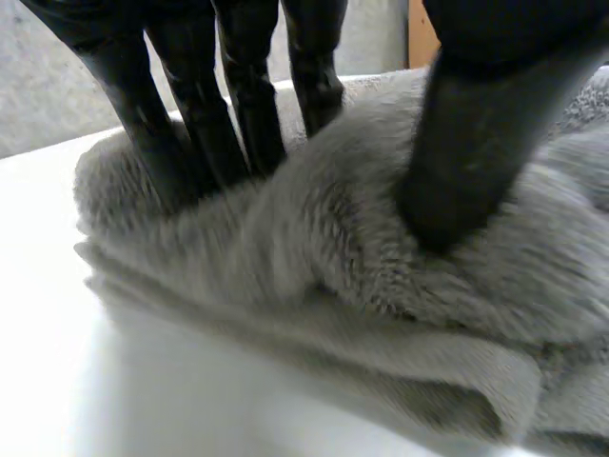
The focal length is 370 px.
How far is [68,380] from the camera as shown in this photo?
18.4 cm

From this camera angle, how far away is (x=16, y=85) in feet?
1.707

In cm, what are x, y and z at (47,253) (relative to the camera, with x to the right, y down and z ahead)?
(-19.7, 1.7, 28.2)

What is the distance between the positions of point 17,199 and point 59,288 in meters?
0.195

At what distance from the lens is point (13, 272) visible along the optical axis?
0.873 ft

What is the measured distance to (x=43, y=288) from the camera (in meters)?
0.249

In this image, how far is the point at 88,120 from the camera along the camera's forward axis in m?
0.595

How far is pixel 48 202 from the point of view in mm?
362

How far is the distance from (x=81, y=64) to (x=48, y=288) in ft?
1.550

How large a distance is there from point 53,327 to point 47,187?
24.4cm

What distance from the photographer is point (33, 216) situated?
338 millimetres

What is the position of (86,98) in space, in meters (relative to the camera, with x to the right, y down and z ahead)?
(-0.347, -0.211, 0.586)

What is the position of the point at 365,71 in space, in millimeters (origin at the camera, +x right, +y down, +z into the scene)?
(179, -475, 1104)

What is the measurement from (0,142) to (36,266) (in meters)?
0.374

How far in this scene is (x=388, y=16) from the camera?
1.124m

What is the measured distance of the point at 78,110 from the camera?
22.92 inches
